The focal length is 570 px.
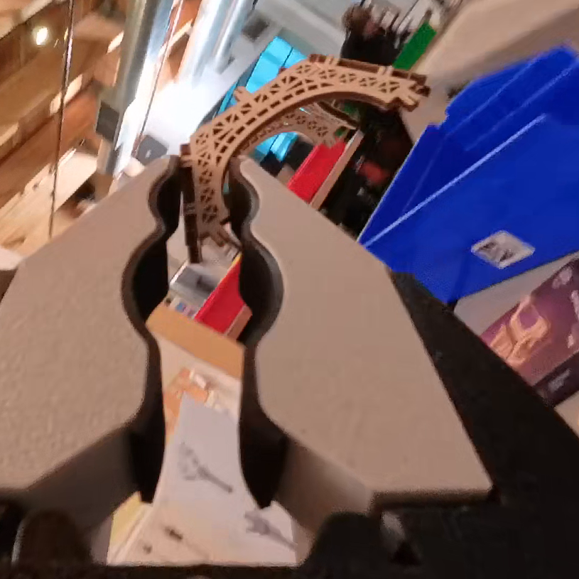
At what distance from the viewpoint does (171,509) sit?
397 mm

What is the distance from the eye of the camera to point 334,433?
0.074 metres

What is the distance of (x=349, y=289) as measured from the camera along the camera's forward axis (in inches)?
3.80

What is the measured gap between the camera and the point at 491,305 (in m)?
0.515

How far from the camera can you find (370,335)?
3.49 inches

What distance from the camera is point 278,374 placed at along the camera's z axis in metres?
0.080

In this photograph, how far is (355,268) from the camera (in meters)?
0.101

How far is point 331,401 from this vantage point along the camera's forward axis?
7.8 cm
